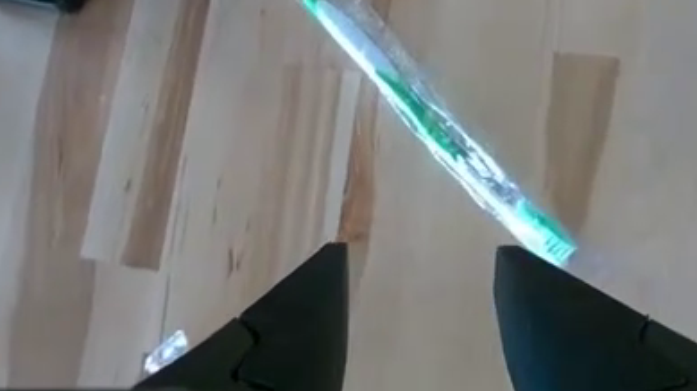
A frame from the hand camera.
### Is the gripper going to be short of the plastic-wrapped toothbrush at (337, 8) even after moving 30 cm in the direction it points? (yes/no)
No

### The gripper must shift which way to line up with the plastic-wrapped toothbrush at (337, 8), left or right?
Left!

### Please report the up or down distance, in the wrist camera image, between the gripper's pointing line and the plastic-wrapped toothbrush at (337, 8). [cm]
Approximately 3.4 cm up.

